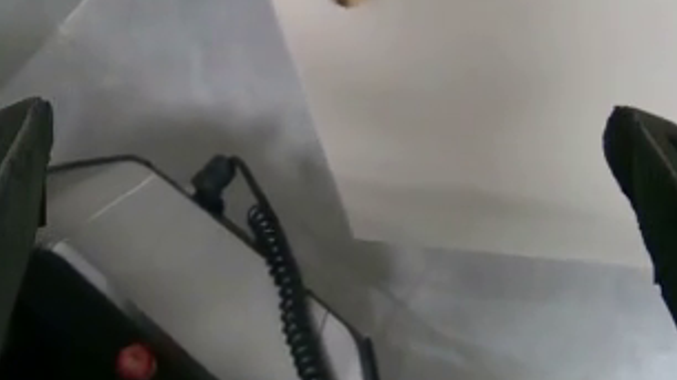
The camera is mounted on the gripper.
Which of the point at <279, 109> and the point at <175, 235> is at the greater distance from the camera? The point at <279, 109> is more distant.
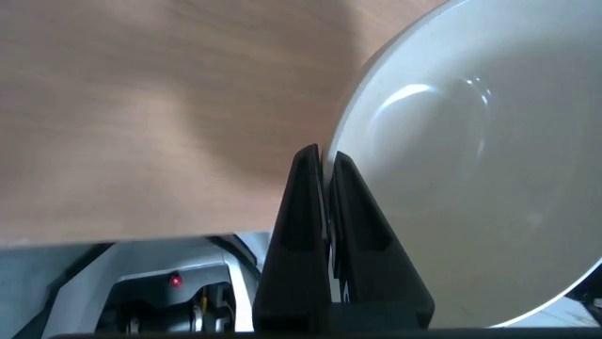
Which of the point at <155, 221> and the point at <489, 247> is at the greater distance from the camera? The point at <489, 247> is more distant.
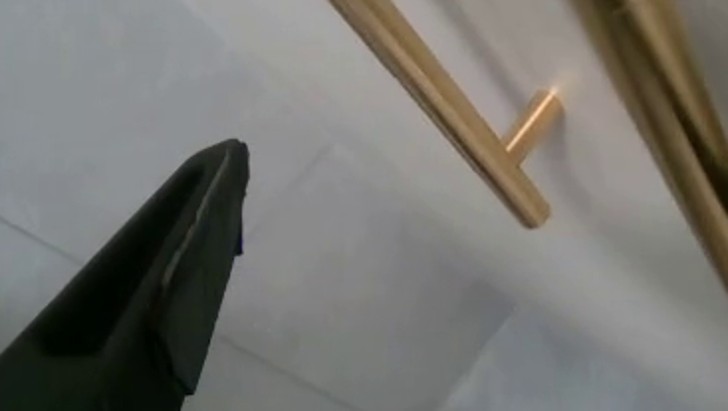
Which of the point at <62, 191> and the point at <266, 400> is at the greater distance from the camera? The point at <266, 400> is more distant.
